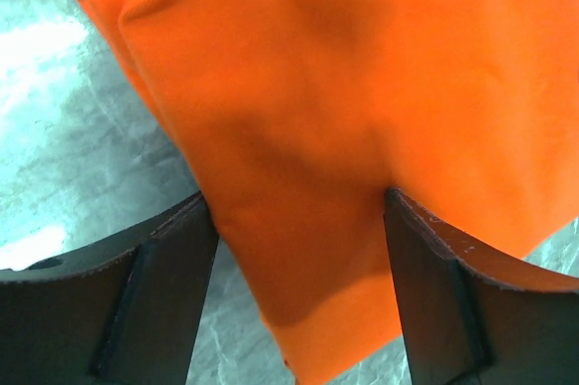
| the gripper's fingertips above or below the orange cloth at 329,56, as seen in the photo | Below. |
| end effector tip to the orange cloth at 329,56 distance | 0.053 metres. |
